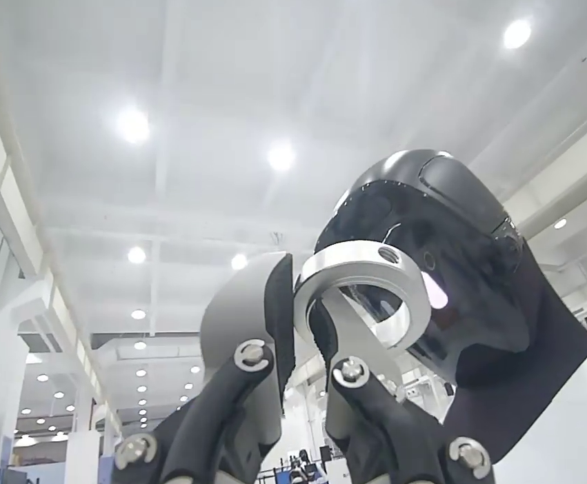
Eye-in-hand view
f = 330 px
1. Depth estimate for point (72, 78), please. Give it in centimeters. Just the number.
433.8
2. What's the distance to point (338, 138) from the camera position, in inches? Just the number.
206.3
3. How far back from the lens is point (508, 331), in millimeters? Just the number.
265
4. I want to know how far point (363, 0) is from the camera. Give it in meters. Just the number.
4.151
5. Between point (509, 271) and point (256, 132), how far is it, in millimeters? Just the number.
5087
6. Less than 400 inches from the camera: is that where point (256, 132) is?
Yes.
